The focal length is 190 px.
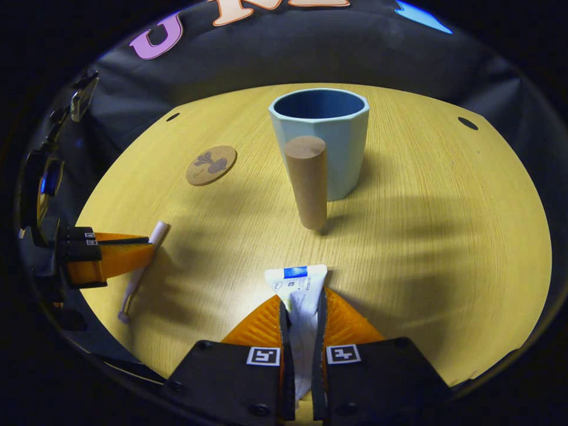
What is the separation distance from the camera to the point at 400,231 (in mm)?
155

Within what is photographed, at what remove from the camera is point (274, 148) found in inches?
10.11

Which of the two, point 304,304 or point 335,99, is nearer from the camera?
point 304,304

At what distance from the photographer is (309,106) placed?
0.535 feet

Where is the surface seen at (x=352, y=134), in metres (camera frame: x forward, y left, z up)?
(0.121, -0.049, 0.066)

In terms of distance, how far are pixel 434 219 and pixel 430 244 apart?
33 mm

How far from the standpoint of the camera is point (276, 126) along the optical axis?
0.438 feet

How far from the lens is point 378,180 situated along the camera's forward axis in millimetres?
192

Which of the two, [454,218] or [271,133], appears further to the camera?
[271,133]

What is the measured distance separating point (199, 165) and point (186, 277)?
7.39 inches

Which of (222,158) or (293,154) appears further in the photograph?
(222,158)

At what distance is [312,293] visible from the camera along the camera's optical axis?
0.126m

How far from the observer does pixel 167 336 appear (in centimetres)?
14.0

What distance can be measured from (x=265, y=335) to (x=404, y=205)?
0.595 feet

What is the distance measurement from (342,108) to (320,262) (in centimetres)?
16.7

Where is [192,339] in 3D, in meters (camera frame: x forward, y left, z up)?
(0.136, 0.099, -0.145)

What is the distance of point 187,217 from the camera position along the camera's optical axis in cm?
22.0

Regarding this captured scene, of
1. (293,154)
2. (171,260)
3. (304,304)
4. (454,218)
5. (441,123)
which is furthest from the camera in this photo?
(441,123)

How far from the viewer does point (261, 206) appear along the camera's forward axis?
206 mm

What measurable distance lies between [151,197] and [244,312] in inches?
10.03

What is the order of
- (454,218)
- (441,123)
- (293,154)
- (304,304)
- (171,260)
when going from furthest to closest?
(441,123), (171,260), (454,218), (304,304), (293,154)

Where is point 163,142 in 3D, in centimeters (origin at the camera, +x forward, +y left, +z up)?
(37.4, 30.8, 20.1)

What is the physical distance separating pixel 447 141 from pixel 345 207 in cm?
24.8
